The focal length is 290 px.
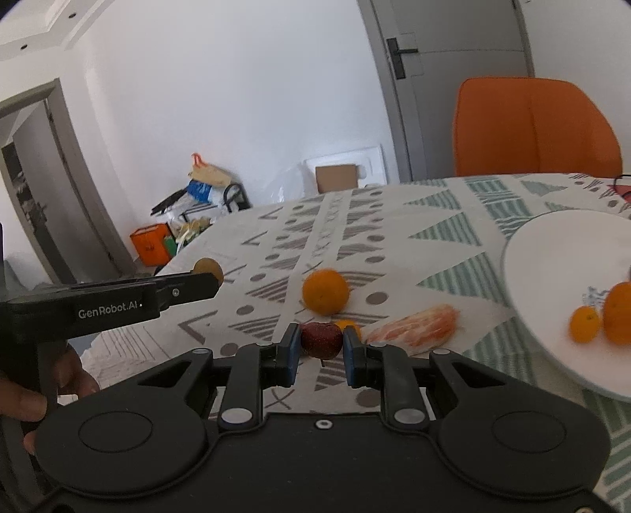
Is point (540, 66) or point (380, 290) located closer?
point (380, 290)

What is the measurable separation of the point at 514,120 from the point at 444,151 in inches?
38.46

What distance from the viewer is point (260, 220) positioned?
1.554ft

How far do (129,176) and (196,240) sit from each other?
7.185ft

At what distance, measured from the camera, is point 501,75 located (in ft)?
3.643

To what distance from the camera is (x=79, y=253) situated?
7.013 feet

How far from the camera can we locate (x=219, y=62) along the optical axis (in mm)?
1420

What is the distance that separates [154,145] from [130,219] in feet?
2.643

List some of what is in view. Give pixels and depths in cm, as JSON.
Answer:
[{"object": "white ceramic plate", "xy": [552, 253], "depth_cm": 19.7}, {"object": "dark-red fruit", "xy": [322, 340], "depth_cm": 12.5}]

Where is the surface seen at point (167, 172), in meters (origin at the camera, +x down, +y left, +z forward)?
(-0.663, 1.174, 1.922)

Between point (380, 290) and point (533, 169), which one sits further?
point (533, 169)

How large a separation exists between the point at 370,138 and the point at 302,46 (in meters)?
0.658

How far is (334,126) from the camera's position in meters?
1.536

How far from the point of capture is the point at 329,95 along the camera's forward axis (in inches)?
56.60

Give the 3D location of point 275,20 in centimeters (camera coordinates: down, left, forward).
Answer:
(-134.1, 27.0, 122.6)

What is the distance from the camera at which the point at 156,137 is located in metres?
1.780

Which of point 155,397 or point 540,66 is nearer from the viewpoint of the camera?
point 155,397

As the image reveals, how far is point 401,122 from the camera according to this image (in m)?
1.421
